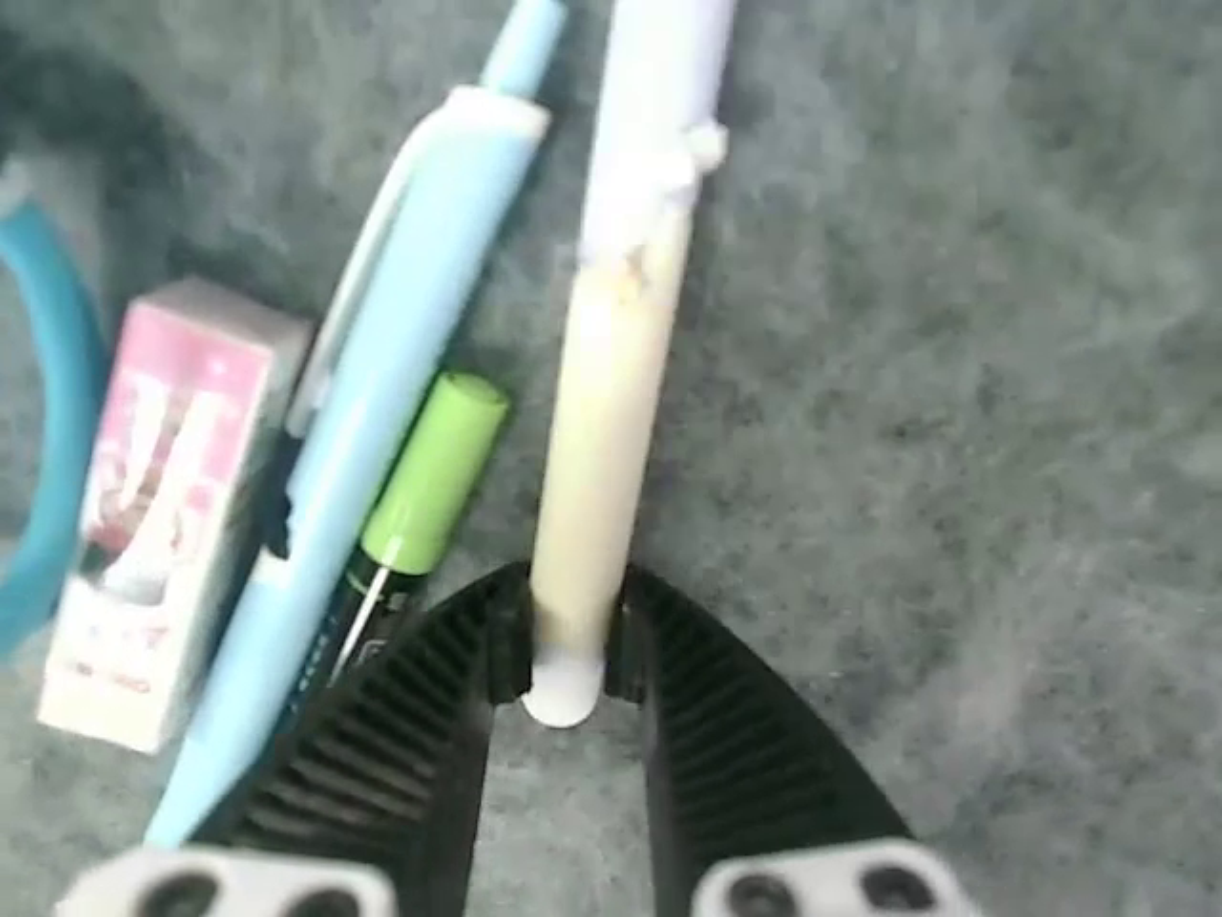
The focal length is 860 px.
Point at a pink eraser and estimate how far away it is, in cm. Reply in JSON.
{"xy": [144, 518], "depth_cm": 9.9}
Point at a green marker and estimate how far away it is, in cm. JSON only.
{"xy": [411, 497], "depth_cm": 10.3}
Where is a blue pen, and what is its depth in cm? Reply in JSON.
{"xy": [365, 383], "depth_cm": 10.1}
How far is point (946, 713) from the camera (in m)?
0.124
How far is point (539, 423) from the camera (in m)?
0.112
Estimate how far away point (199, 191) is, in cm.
10.1
